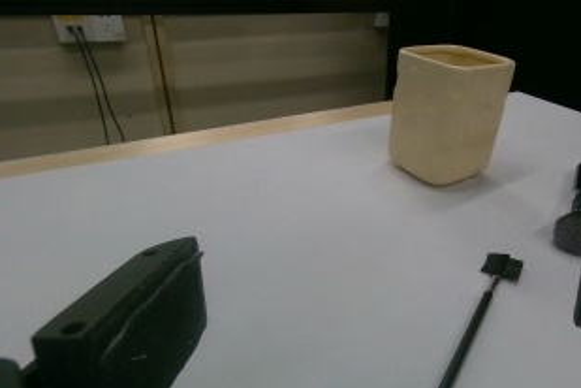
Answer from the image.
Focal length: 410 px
[request] Considering the gripper fingers open to 2 in, is the cream square cup too wide to fit between them?
[reply] Yes
[request] Someone wants to drag the cream square cup to the fluffy makeup brush at (580, 215). Do they drag it right or left in the picture?
[reply] Right
[request] Given that the fluffy makeup brush at (580, 215) won't move, must the thin black brush at (463, 355) go left or right to reach it?
[reply] Right
[request] To get to the cream square cup, which way along the depth axis does the thin black brush at (463, 355) move, closer to the camera or farther from it?
[reply] Farther
[request] Picture-wise, does getting the cream square cup to the fluffy makeup brush at (580, 215) require moving it down or up?
[reply] Down
[request] To head to the fluffy makeup brush at (580, 215), should the thin black brush at (463, 355) move down or up in the image?
[reply] Up
